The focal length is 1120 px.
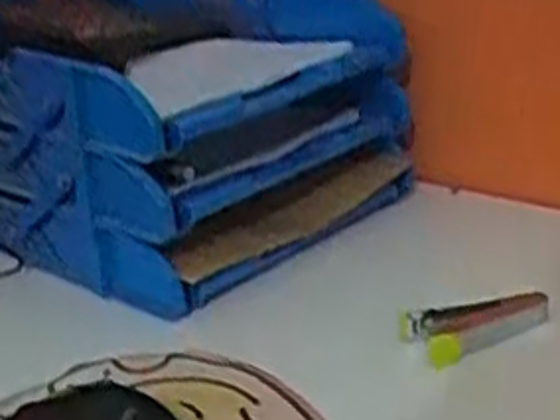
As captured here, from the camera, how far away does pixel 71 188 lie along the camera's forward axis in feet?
2.42

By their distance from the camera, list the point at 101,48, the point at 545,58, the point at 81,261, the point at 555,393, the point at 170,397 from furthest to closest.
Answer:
1. the point at 545,58
2. the point at 101,48
3. the point at 81,261
4. the point at 555,393
5. the point at 170,397

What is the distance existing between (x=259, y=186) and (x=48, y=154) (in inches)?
5.44

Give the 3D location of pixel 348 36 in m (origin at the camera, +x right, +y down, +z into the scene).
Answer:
(0.052, -0.133, 0.864)

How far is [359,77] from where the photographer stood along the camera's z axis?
819mm

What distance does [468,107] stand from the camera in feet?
3.76

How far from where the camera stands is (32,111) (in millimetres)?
738

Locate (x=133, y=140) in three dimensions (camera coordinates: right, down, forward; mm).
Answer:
(-88, -41, 680)

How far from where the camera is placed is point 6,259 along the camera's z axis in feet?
2.65

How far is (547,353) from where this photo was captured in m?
0.67

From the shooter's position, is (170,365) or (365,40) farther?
(365,40)

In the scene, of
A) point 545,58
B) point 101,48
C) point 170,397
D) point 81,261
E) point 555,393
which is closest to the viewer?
point 170,397

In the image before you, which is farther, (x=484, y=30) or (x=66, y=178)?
(x=484, y=30)

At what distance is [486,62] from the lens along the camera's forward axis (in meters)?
1.02

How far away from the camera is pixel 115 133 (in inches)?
27.12

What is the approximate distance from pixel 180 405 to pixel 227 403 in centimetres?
2.5

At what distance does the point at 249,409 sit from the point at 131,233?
167 mm

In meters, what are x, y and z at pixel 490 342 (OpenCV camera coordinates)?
(0.122, 0.077, 0.647)

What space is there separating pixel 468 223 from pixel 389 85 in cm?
12.3

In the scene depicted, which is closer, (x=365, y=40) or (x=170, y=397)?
(x=170, y=397)

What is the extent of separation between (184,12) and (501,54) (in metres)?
0.28

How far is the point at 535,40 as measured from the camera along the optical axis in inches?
36.29

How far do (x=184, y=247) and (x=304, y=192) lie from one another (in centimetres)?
10.6
